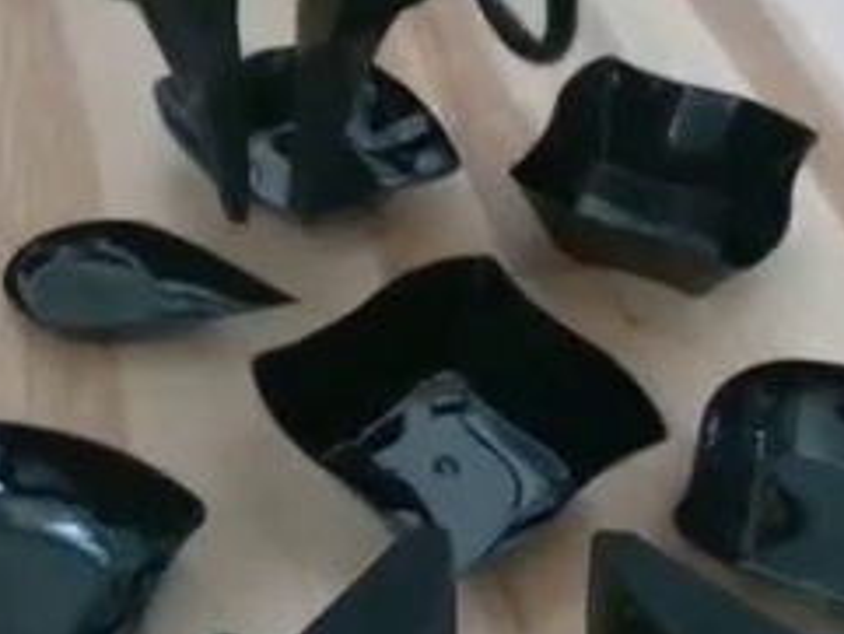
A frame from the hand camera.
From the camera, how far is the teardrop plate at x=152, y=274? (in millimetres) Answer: Around 366 millimetres.
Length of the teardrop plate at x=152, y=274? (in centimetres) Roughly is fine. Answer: Around 8 centimetres.
